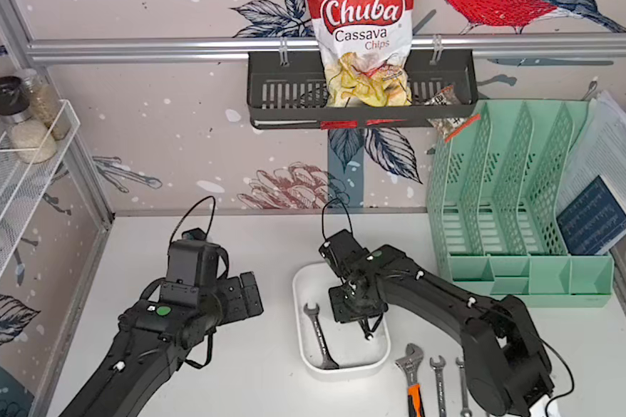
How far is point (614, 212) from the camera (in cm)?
100.5
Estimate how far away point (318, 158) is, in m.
1.187
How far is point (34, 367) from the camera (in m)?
1.003
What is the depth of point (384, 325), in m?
0.956
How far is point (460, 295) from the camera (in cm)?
68.1
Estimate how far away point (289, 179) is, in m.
1.226
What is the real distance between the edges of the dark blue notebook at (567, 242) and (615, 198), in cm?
12.5
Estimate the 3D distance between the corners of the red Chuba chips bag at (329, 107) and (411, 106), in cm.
14.3
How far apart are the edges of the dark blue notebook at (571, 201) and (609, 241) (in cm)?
11.9
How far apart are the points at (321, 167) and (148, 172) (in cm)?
40.1
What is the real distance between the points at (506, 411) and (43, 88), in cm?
87.4
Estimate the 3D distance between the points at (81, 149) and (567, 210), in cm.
105.6
